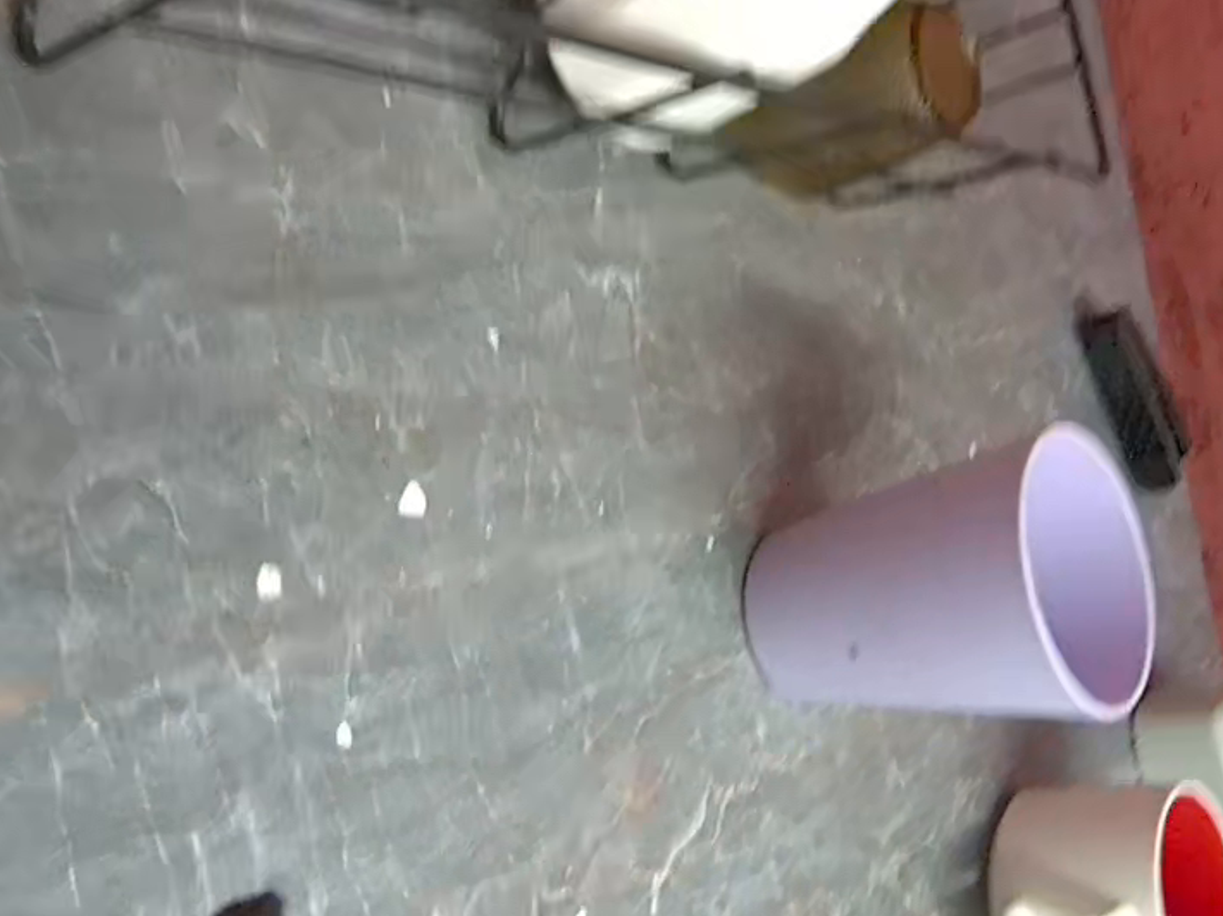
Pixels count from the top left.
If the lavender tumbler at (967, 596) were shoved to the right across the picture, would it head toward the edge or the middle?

The edge

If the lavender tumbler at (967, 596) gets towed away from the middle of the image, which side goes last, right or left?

Left

